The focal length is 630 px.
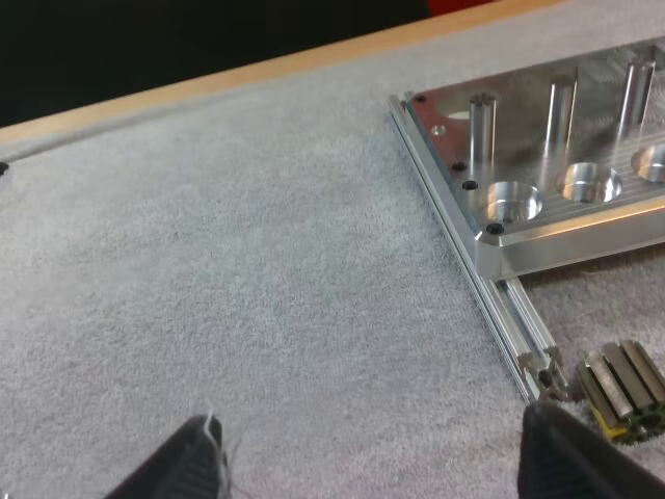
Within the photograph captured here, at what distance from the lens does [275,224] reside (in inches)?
19.39

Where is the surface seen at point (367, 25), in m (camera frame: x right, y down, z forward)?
(0.034, -0.371, 1.001)

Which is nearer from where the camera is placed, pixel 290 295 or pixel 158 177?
pixel 290 295

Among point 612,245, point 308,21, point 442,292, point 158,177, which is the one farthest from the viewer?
point 308,21

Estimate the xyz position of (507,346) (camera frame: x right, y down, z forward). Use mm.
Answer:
(91, 48, 358)

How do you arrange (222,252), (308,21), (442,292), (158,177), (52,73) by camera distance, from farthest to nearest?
(308,21) → (52,73) → (158,177) → (222,252) → (442,292)

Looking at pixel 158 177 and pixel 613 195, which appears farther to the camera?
pixel 158 177

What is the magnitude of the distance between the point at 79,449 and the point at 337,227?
22.8 cm

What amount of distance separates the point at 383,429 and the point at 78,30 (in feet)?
2.454

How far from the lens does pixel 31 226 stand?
53.3 centimetres

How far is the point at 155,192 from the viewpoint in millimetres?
543

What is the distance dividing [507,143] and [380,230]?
108 mm

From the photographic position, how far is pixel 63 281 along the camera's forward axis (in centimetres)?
47.7

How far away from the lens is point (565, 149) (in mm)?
421

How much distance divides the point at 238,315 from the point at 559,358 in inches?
8.12

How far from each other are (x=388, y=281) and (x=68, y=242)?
0.264 metres

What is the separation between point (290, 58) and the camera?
27.24 inches

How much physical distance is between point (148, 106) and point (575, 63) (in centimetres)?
41.3

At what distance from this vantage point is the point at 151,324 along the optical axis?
1.422ft

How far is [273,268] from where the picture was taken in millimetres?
456

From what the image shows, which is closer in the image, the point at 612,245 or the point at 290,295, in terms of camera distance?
the point at 612,245

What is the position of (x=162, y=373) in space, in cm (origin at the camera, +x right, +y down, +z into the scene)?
(-11.6, 7.1, 40.2)

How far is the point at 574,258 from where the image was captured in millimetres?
390
